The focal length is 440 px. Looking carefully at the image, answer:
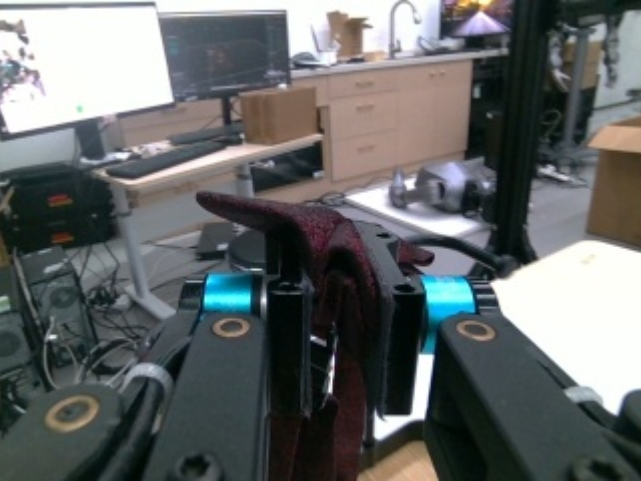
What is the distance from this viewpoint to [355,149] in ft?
9.729

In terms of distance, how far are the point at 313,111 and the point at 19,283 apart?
3.834ft

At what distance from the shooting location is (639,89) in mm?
3764

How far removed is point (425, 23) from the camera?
3483 mm

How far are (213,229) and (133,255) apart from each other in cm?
78.4

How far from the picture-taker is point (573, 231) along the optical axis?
7.436ft

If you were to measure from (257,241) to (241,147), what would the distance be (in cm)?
42.2

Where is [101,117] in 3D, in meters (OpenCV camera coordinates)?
(-0.735, -0.413, 1.392)

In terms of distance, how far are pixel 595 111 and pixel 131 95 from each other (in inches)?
140.69

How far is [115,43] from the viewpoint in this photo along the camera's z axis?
1.360 metres

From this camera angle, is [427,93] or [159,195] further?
[427,93]

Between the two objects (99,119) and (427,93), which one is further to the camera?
(427,93)

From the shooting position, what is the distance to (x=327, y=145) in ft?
9.323

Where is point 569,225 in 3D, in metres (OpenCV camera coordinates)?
(1.281, -0.078, 2.339)

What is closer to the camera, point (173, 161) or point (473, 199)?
point (173, 161)

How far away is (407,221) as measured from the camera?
2407mm

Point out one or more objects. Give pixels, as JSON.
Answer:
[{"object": "dark red necktie", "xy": [333, 271]}]

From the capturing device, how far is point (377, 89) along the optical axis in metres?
2.915
